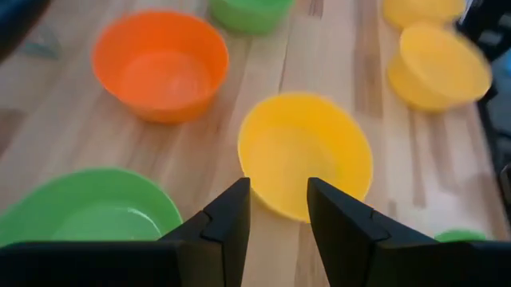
estimated width of the yellow mini bowl seen at <439, 71> (millimeters) ... 117
camera-nearest of the yellow mini bowl seen at <439, 71> and the green bowl seen at <247, 16> ... green bowl
